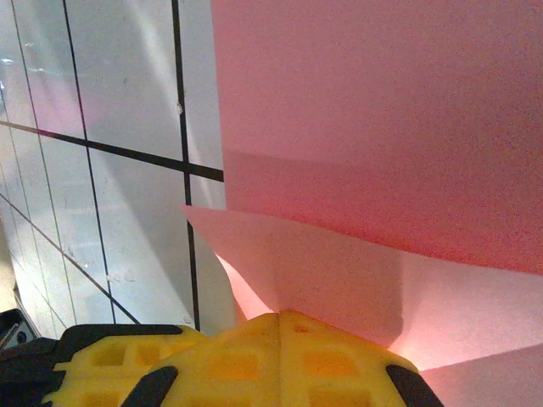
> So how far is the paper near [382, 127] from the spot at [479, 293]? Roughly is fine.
The Euclidean distance from the paper near [382, 127] to the spot at [479, 293] measures 4 centimetres.
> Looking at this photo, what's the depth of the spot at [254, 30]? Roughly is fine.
The distance between the lens and the spot at [254, 30] is 9 centimetres.
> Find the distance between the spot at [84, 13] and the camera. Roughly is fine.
The range from the camera to the spot at [84, 13] is 15 centimetres.
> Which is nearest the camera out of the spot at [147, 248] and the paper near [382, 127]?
Depth-wise, of the spot at [147, 248] and the paper near [382, 127], the nearer is the paper near [382, 127].
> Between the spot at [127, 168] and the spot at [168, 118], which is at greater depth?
Comparing the spot at [168, 118] and the spot at [127, 168], the more distant object is the spot at [127, 168].
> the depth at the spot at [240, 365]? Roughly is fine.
Along the camera's viewing axis, the spot at [240, 365] is 7 centimetres out.
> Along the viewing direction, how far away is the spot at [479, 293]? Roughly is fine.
Along the camera's viewing axis, the spot at [479, 293] is 6 centimetres out.
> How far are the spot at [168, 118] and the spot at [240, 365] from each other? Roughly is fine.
The distance of the spot at [168, 118] from the spot at [240, 365] is about 9 centimetres.
